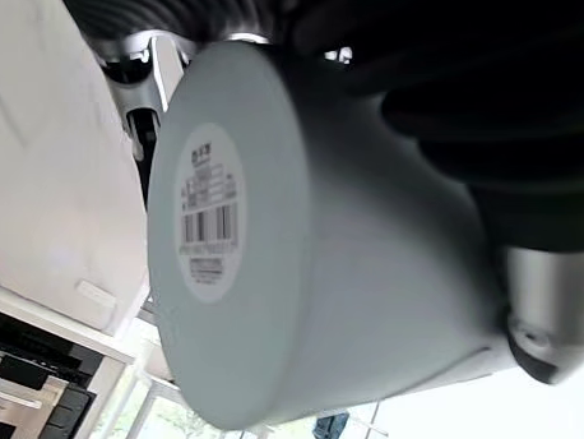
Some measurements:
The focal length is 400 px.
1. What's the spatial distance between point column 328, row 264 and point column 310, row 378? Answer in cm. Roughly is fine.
2
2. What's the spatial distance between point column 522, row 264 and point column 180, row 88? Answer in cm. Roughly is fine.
8
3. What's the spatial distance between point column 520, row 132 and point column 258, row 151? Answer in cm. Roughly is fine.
4
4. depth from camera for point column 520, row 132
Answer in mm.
52
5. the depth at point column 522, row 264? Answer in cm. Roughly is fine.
7
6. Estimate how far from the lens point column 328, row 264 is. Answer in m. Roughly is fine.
0.06
